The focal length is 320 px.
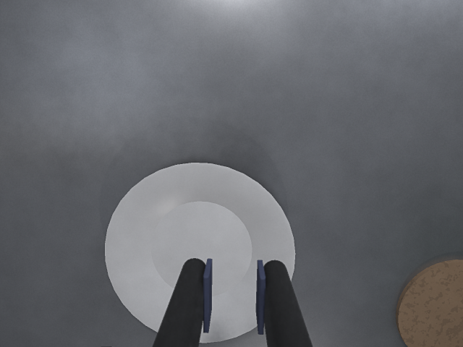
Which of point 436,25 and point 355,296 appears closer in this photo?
point 436,25

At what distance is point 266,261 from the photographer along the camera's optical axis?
0.804 ft

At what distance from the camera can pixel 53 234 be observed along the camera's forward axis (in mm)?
256

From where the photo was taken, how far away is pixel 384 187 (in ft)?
0.80

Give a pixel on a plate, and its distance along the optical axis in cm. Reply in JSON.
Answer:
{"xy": [198, 228], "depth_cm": 24.8}

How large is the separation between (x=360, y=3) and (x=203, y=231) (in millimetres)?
202

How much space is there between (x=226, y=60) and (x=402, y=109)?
0.14 meters

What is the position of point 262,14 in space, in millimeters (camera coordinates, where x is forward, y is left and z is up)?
(226, -22, 113)

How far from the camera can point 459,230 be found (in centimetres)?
24.8

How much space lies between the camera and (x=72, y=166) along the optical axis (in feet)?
0.81

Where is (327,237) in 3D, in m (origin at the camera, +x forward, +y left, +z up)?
(0.251, -0.076, -0.051)

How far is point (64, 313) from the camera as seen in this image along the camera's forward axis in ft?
0.88

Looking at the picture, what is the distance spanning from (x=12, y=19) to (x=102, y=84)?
0.256 feet

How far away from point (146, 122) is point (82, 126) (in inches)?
1.93

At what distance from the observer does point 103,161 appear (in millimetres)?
245

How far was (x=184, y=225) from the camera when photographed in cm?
24.8

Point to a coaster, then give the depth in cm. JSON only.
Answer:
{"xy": [433, 307], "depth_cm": 25.5}
